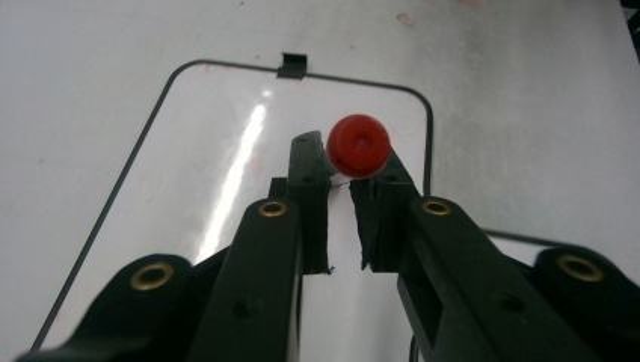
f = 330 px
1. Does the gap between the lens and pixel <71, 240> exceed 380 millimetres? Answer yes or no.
no
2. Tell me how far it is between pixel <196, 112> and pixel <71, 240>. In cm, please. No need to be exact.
approx. 9 centimetres
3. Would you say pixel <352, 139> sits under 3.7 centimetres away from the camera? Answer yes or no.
no
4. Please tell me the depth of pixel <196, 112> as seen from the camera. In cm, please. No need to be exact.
approx. 19 centimetres
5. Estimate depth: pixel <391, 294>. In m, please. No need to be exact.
approx. 0.15 metres
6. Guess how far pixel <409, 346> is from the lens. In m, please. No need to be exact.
approx. 0.14 metres
